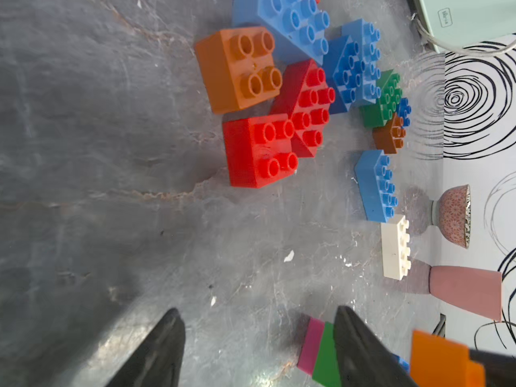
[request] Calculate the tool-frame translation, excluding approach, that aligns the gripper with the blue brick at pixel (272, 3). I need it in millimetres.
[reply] 8 right, 94 up
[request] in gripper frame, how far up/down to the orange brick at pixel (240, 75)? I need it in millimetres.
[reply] 67 up
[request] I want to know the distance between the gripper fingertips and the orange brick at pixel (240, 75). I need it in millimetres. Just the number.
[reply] 90
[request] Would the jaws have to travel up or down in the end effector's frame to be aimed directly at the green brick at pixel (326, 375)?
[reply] down
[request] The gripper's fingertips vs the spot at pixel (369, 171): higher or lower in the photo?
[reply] lower
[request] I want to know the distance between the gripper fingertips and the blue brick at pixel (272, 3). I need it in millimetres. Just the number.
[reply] 129
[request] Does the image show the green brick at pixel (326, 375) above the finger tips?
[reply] no
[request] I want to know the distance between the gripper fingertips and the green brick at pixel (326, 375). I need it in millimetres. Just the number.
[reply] 117
